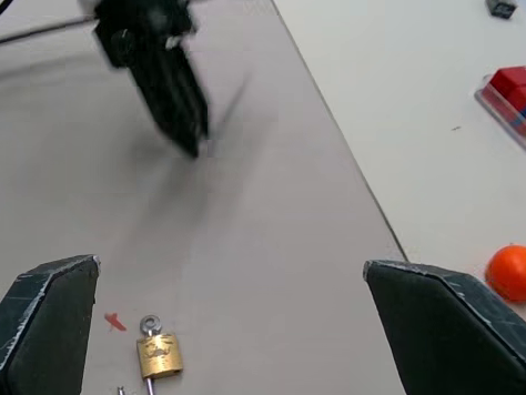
Width across the padlock located at [159, 351], please. Measure in cm.
2.3cm.

Compute the depth of the padlock located at [159, 351] in camera coordinates. Measure in cm.
24.9cm.

